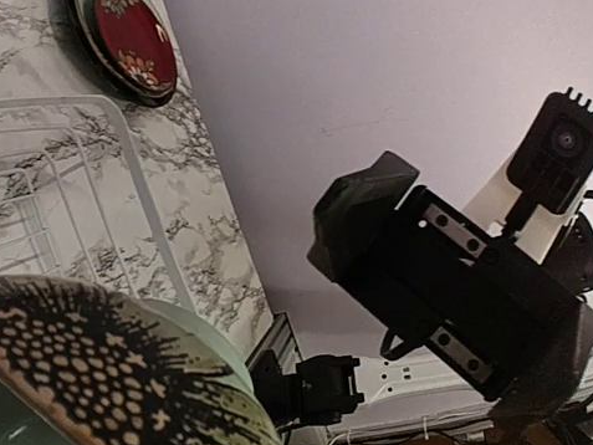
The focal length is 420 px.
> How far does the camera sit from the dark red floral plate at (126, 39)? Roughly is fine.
45 cm
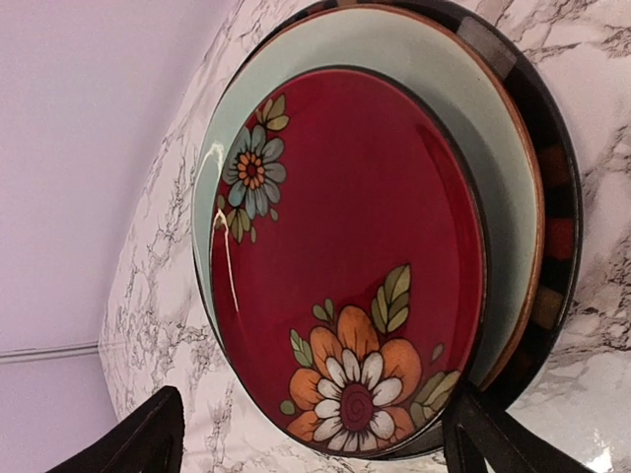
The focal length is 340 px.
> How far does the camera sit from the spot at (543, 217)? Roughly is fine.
8 cm
